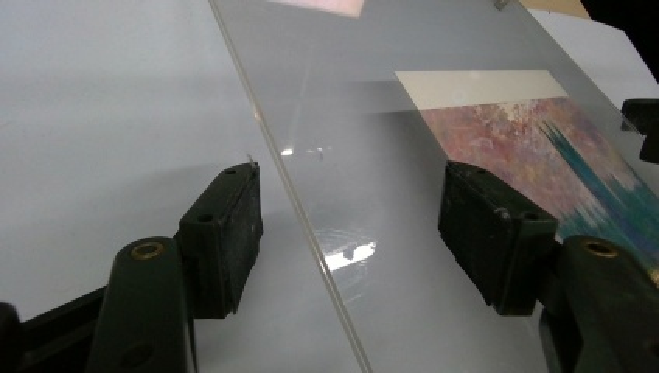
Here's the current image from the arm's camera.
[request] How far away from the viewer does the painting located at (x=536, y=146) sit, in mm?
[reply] It's roughly 158 mm from the lens.
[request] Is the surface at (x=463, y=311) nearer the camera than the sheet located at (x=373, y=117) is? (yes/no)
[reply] Yes.
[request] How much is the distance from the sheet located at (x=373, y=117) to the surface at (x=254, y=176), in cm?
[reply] Roughly 9.1 cm in a straight line.
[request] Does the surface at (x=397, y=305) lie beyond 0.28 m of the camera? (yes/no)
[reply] No.
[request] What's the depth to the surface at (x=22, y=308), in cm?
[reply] It's 8.7 cm away.
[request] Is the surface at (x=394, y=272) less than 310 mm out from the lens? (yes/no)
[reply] Yes.
